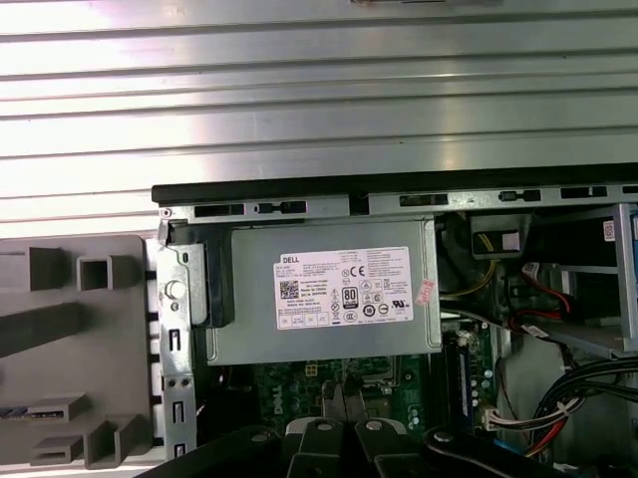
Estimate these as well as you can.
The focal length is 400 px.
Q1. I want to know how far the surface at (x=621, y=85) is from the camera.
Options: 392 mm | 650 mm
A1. 392 mm

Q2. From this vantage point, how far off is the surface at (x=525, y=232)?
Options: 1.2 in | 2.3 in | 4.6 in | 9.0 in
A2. 9.0 in

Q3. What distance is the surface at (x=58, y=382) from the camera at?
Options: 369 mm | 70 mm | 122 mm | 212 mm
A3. 369 mm

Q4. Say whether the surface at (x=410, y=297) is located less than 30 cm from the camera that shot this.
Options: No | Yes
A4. Yes

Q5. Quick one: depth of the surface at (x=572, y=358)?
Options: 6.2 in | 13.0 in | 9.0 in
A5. 13.0 in

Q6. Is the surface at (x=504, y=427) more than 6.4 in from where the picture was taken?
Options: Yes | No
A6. Yes

